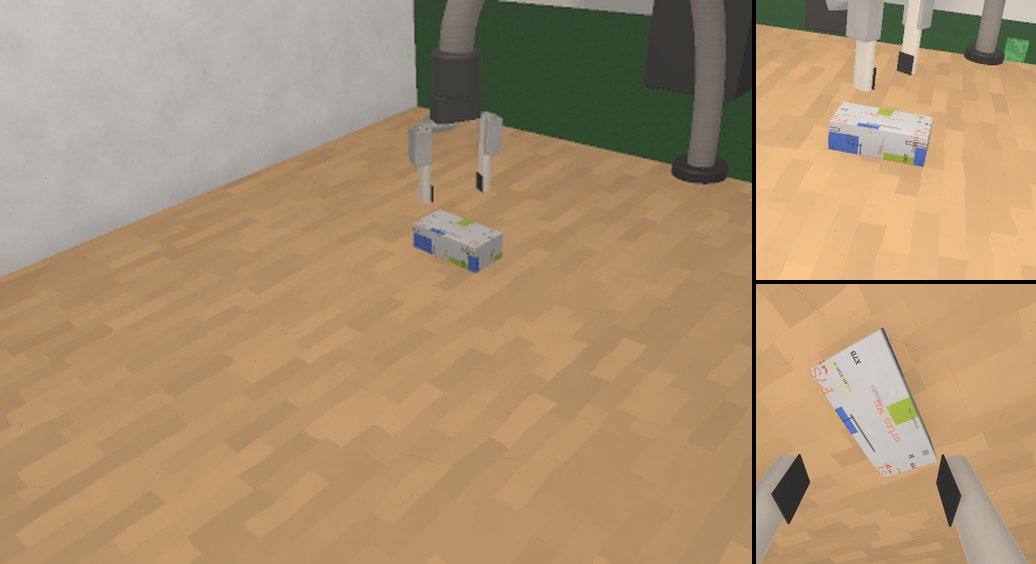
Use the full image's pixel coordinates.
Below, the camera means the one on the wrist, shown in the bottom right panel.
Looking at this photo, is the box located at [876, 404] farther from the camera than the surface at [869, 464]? No
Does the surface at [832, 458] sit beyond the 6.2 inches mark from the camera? Yes
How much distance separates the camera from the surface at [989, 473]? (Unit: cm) 22.8 centimetres or so.
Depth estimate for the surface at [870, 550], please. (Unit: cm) It's 33.5 centimetres away.
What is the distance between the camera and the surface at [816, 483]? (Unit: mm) 235 millimetres, roughly.
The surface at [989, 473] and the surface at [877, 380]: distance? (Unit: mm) Close to 195 millimetres.
